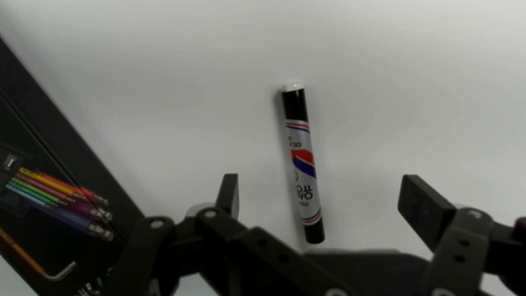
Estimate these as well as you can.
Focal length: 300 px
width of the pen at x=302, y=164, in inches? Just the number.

0.6

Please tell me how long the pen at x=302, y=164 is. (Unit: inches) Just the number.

4.7

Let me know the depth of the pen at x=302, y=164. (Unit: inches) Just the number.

8.3

